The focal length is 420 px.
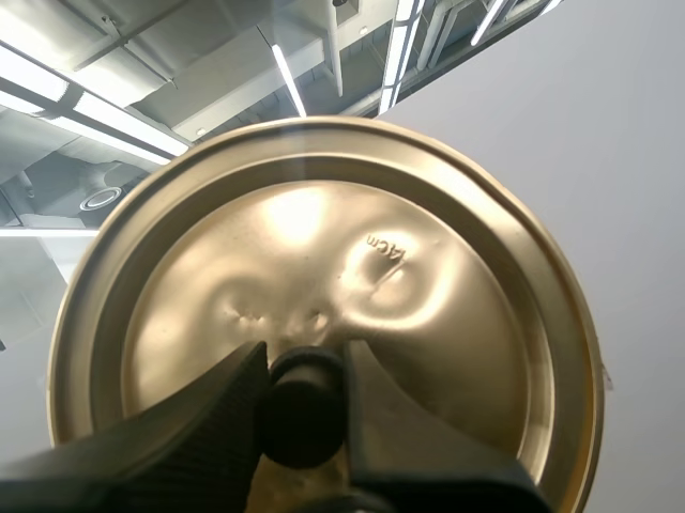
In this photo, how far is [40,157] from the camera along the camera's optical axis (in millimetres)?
2695

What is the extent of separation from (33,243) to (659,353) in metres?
3.677

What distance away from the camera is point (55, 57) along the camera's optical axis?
228.4 centimetres

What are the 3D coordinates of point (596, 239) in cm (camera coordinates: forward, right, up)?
(39.1, 23.3, 1.4)

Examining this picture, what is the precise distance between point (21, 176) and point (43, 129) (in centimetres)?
69.9

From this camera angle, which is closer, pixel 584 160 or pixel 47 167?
pixel 584 160

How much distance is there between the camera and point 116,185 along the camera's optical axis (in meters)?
3.498

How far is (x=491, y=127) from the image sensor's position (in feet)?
1.468

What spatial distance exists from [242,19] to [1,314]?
244.2 centimetres

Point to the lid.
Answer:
(427, 321)

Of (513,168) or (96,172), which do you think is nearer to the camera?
(513,168)

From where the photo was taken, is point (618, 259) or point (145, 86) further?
point (145, 86)

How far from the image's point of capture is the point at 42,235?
306.9cm

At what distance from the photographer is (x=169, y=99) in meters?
3.032

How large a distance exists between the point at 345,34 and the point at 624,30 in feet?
10.788

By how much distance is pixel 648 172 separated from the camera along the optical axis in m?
0.403

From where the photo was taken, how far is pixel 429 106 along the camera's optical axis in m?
0.470

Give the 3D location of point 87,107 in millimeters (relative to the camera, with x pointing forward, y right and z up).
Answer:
(1810, -1155, 651)
